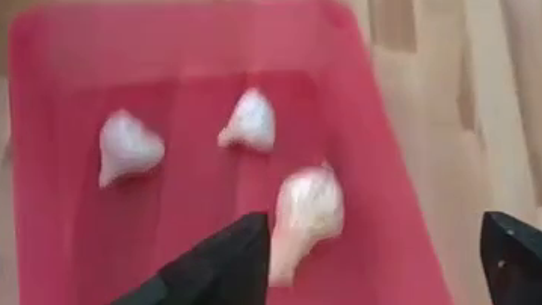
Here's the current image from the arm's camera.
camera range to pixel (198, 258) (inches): 3
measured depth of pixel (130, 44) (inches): 12
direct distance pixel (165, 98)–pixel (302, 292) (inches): 6
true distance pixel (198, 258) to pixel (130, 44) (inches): 9
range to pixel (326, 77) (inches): 13
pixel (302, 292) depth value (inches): 12
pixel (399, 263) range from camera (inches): 11
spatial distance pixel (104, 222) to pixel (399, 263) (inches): 7
